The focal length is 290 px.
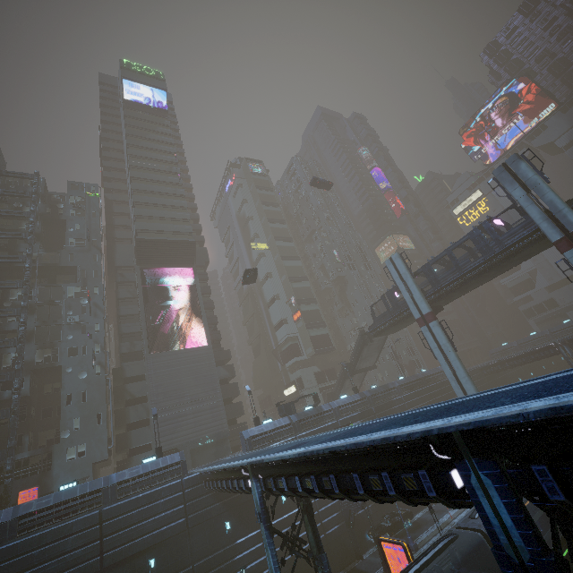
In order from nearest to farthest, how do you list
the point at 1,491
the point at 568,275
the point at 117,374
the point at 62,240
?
the point at 1,491, the point at 117,374, the point at 62,240, the point at 568,275

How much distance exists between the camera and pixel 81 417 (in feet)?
112

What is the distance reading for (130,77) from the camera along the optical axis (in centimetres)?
6038

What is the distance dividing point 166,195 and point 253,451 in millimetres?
45381

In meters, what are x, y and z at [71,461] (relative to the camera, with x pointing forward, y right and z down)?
(31.81, -23.91, 19.44)

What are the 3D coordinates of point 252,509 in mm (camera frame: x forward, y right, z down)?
(26375, -3091, 20564)

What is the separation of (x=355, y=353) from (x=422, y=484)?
123 feet

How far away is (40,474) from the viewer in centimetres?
3028

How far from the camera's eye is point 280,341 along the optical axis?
210ft

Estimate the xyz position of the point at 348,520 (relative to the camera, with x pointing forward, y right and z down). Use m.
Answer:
(28.52, 6.19, 23.30)

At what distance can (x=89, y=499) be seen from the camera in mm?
22500

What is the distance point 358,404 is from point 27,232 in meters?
51.6

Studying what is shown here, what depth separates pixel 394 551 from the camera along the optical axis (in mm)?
27047

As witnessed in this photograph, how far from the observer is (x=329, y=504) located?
29.3 meters

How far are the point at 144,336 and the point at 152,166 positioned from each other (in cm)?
3288

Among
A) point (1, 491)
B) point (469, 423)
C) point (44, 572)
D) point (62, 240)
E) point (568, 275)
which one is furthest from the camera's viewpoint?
point (568, 275)

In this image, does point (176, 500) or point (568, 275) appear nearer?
point (176, 500)

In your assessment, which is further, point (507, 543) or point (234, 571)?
point (234, 571)

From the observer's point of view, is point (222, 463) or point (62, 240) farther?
point (62, 240)

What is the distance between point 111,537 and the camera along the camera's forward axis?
70.4 feet

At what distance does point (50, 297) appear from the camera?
3928 centimetres

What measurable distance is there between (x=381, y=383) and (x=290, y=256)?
36650mm

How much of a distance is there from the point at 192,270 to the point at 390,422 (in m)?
46.6
